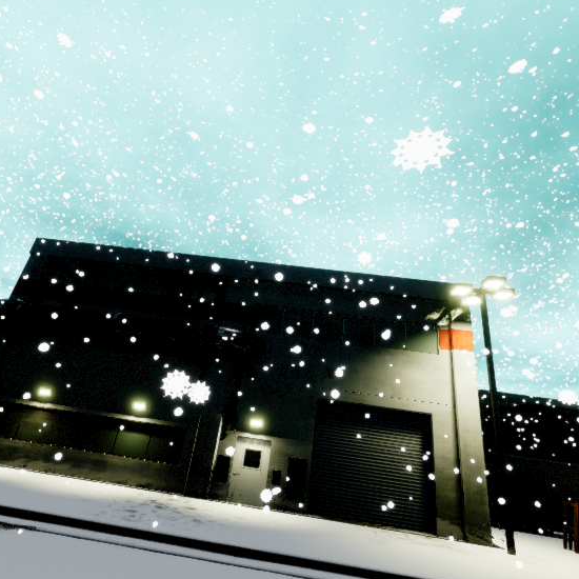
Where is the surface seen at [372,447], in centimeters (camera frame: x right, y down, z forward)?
(354, 689, 1439)

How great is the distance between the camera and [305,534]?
31.0 feet

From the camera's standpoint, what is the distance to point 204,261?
17.6 meters

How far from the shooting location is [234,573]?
6.49 metres

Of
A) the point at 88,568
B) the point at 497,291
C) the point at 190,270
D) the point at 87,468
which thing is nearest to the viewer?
the point at 88,568

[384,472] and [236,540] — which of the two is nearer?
[236,540]

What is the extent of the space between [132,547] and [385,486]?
10379 millimetres

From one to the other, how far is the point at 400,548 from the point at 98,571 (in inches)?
315

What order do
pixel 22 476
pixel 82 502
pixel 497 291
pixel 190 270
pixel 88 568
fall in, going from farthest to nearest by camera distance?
1. pixel 190 270
2. pixel 497 291
3. pixel 22 476
4. pixel 82 502
5. pixel 88 568

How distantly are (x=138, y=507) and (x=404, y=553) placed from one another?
25.0 ft

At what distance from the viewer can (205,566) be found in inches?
258

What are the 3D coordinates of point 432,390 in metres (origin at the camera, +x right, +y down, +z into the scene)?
(6.38, 4.58, 15.24)

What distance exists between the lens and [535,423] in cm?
2507

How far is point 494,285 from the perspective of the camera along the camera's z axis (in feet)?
48.2

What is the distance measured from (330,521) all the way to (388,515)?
119 inches

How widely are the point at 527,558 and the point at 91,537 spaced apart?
518 inches

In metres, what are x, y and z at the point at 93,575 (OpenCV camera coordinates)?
(-3.35, 4.88, 5.38)

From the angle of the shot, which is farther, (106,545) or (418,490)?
(418,490)

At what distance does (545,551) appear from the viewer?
12.7 meters

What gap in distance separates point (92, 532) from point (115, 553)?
1227 mm

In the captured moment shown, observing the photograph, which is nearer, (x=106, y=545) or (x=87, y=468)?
(x=106, y=545)

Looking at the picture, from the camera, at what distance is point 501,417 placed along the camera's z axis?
27674 mm

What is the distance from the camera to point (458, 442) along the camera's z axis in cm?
1415
